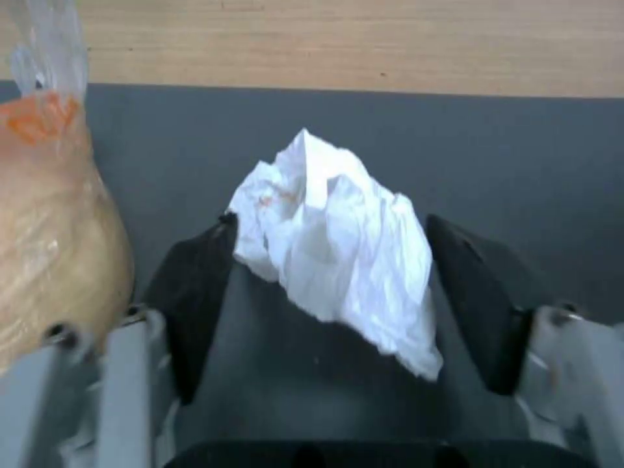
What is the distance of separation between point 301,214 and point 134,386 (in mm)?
60

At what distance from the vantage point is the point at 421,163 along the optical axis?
179 millimetres

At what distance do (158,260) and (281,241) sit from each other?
2.68 inches

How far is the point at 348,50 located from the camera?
251 mm

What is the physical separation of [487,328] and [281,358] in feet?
0.230

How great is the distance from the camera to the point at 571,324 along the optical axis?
69 millimetres

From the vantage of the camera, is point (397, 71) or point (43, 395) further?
point (397, 71)

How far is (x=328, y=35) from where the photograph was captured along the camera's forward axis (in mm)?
264

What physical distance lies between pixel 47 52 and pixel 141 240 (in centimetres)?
6.4

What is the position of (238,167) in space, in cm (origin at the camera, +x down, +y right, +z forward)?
(-2.7, -4.1, 17.3)

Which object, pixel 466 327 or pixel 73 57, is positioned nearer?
pixel 466 327

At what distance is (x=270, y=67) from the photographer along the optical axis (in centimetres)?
23.5

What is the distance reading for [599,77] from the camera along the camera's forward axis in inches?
9.41

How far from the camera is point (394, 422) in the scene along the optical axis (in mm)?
109

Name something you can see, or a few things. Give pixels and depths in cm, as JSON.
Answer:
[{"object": "knotted bag", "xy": [51, 214], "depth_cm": 9.4}, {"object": "mat", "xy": [519, 149], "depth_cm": 18.8}, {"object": "tissue", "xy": [338, 253], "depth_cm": 9.5}]

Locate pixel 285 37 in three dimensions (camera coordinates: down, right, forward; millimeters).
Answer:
(-121, -22, 261)

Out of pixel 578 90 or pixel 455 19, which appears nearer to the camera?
pixel 578 90

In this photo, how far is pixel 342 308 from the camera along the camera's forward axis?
9.5cm
